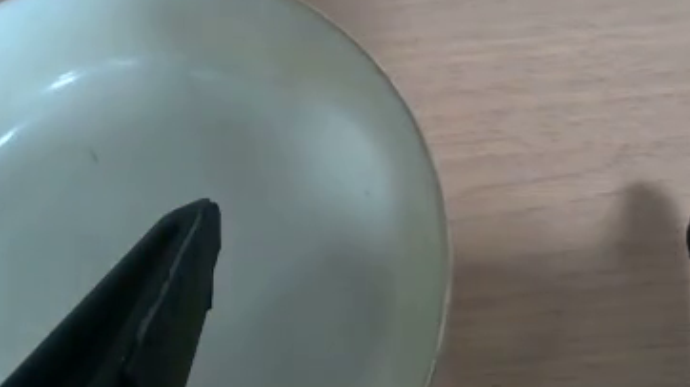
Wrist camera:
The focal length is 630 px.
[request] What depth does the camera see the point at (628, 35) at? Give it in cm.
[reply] 15.8 centimetres
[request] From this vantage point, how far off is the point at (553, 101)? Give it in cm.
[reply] 15.7 centimetres
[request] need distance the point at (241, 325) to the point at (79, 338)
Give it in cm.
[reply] 7.1 centimetres
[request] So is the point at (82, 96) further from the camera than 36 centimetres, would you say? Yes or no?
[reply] no
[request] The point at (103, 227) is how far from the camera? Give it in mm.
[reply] 169 millimetres
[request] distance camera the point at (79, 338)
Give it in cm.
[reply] 8.6 centimetres
